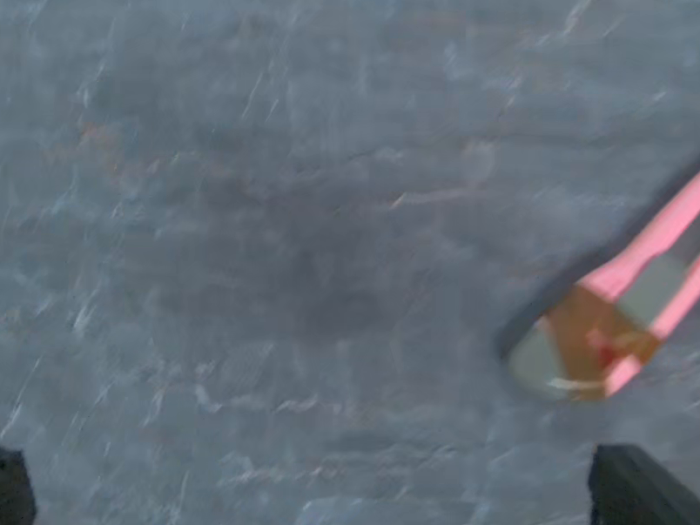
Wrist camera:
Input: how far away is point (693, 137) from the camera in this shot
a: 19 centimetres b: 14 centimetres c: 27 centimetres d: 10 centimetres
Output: c
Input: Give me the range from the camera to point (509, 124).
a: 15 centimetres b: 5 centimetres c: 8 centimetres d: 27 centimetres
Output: d
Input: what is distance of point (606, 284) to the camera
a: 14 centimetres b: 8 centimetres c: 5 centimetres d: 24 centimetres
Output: d
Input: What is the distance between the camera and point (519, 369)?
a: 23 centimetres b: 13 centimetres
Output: a
